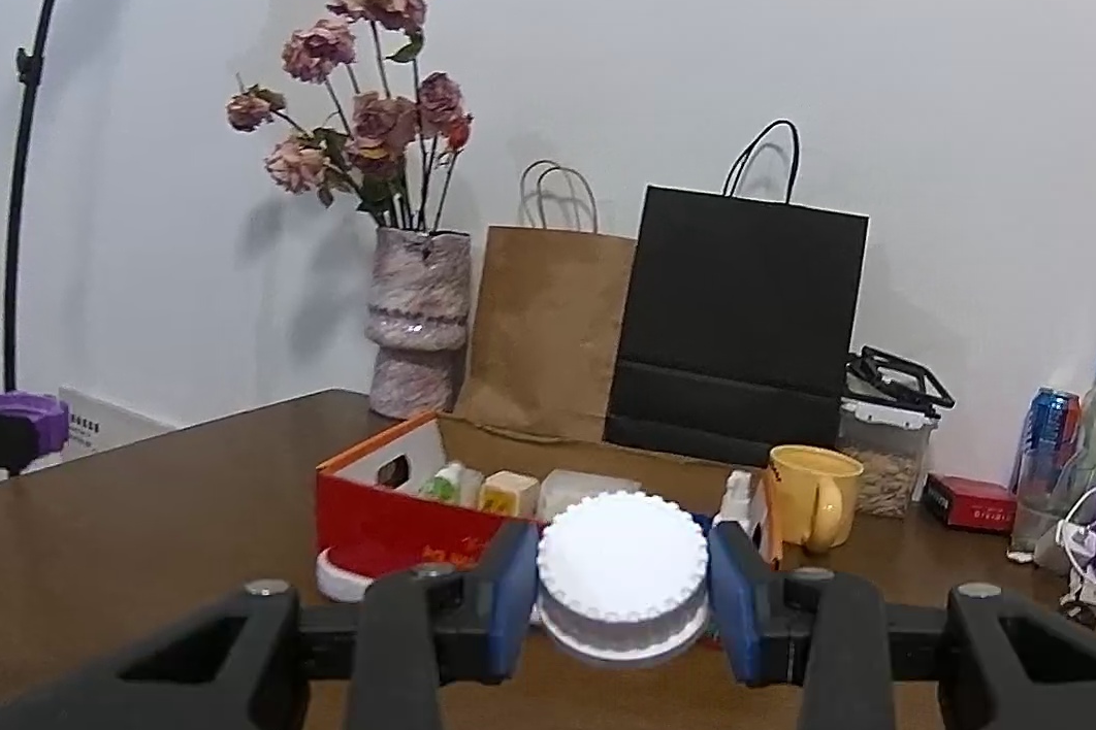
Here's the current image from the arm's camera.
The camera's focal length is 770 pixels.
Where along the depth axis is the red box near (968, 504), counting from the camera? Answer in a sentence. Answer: Along the camera's viewing axis, the red box near (968, 504) is 79.9 cm out.
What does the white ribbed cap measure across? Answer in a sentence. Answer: The white ribbed cap is approximately 2.7 cm in width.
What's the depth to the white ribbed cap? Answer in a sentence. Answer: By my estimate, the white ribbed cap is 12.3 cm from the camera.
